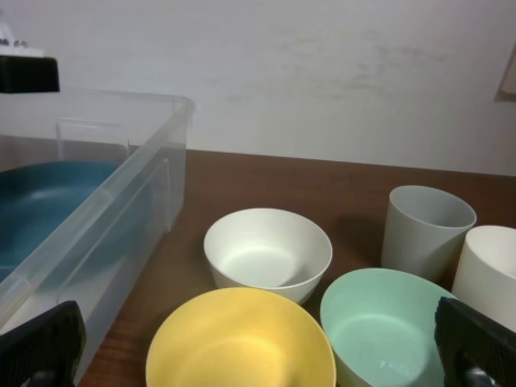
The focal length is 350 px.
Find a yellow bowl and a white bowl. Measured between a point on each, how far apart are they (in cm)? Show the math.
Yellow bowl: at (239, 339), depth ≈ 27.9 cm
White bowl: at (268, 247), depth ≈ 38.0 cm
Difference across the image ≈ 6.4 cm
Depth difference = 38.0 - 27.9 = 10.1 cm
Distance = sqrt(difference across the image^2 + depth difference^2) = sqrt(6.4^2 + 10.1^2) = 12.0 cm
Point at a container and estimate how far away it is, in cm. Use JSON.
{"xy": [122, 128], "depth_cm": 46.4}
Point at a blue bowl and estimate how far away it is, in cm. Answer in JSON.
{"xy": [38, 192], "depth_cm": 42.8}
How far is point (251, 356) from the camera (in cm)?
27.0
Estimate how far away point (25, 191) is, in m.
0.42
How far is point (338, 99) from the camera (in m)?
0.56
